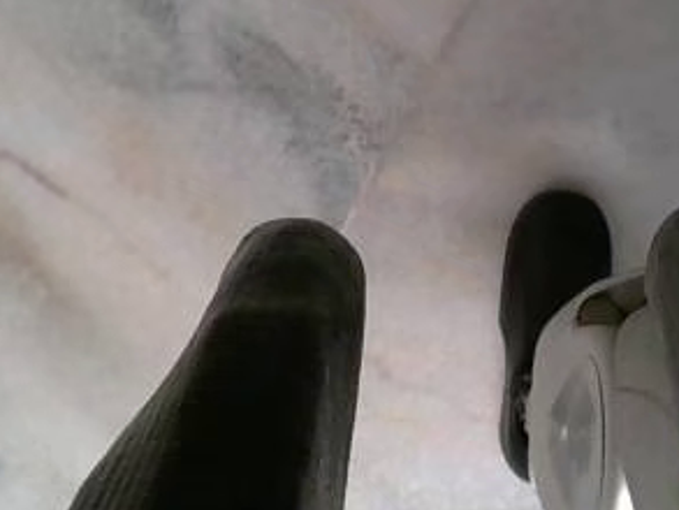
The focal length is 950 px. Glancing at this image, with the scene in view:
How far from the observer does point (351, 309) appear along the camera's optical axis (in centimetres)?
9.3

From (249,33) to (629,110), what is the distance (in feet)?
0.840

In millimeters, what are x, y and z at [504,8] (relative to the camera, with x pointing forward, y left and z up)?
(600, -107, 161)

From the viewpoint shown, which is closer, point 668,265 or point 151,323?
point 668,265

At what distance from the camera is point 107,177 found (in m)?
0.658

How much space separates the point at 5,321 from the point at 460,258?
0.319m

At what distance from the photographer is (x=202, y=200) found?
2.137ft

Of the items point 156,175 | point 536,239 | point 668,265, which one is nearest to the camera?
point 668,265

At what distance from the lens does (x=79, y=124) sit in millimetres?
655

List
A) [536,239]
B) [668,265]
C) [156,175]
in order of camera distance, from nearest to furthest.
[668,265] → [536,239] → [156,175]

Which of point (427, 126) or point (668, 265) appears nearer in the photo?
point (668, 265)

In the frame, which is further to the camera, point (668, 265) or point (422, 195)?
point (422, 195)

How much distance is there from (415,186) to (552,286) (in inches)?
4.72

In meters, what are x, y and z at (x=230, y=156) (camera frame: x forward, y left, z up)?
(0.643, 0.072, 0.067)

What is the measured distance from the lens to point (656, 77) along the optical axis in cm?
59.5

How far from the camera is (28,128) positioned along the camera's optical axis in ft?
2.168

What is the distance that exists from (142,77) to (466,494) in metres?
0.361

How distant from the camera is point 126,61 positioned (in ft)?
2.108

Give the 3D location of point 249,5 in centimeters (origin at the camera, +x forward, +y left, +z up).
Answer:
(62.4, 5.8, 16.4)

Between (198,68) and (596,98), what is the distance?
265 millimetres

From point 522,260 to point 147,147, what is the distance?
26.3cm

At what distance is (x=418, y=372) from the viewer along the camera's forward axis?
0.649 m

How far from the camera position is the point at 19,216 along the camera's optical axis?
26.47 inches
